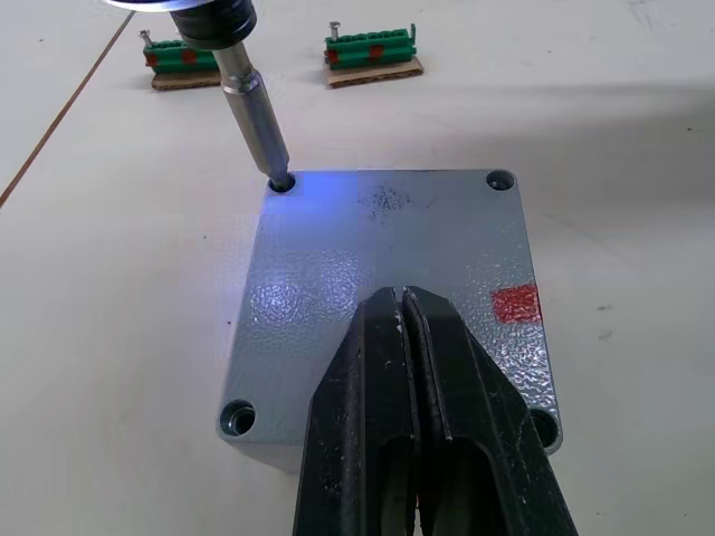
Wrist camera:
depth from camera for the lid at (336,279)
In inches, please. 4.2
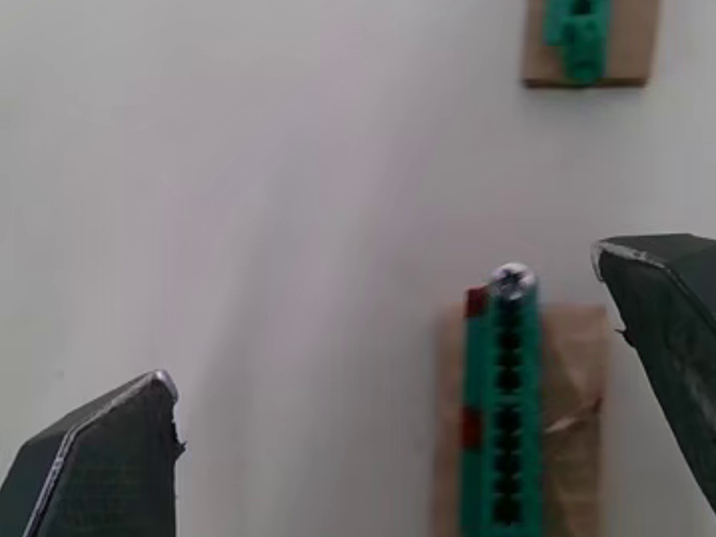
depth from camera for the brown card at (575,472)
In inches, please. 4.8
